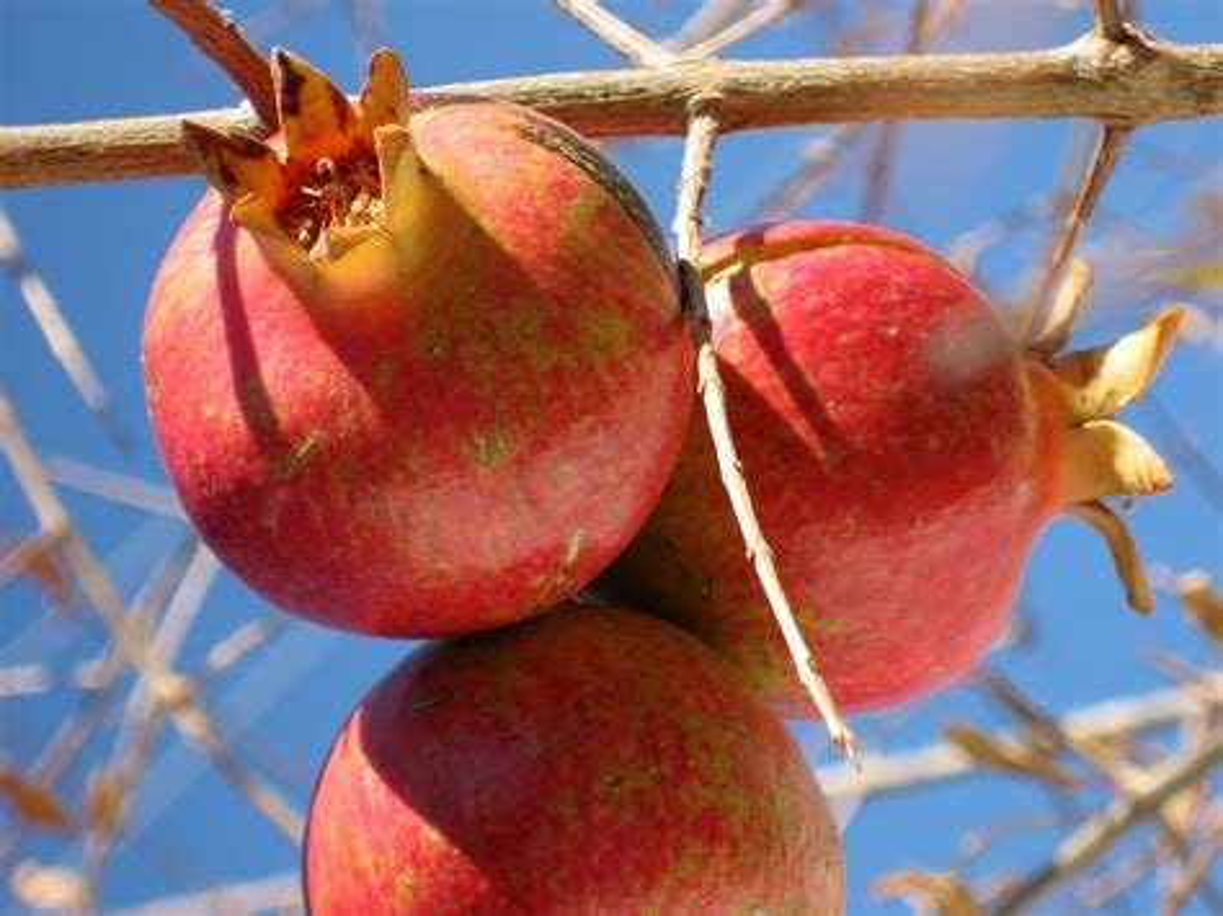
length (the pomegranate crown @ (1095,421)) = 6 cm.
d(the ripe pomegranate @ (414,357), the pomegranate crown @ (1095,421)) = 15 cm.
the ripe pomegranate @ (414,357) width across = 8 cm.
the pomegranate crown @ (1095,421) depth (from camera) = 51 cm.
